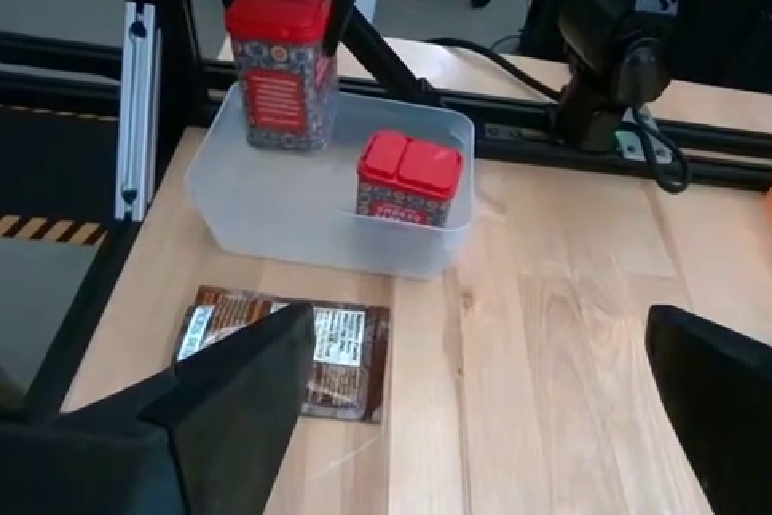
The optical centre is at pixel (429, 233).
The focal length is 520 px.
The camera defines the axes x right, y down, z forward. What's the position of the brown packet relative to it in centimetres?
(-5.3, 6.1, 34.4)
